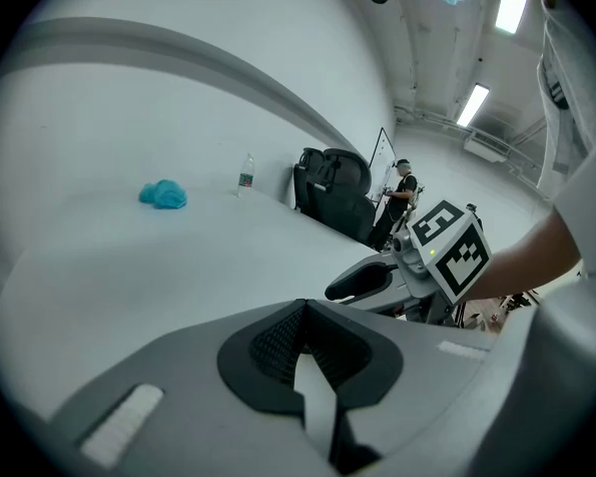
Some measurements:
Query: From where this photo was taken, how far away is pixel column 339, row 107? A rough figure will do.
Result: 119 cm
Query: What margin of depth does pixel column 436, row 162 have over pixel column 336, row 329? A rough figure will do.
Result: 262 cm
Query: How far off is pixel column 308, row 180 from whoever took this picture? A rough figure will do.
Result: 80 cm
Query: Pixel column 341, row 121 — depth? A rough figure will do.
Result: 132 cm
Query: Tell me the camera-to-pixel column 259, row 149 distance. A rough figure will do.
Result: 99 cm
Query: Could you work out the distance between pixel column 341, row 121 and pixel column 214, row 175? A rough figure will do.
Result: 138 cm
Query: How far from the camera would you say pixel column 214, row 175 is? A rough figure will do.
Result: 85 cm
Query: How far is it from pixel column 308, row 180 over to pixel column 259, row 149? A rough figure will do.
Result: 51 cm
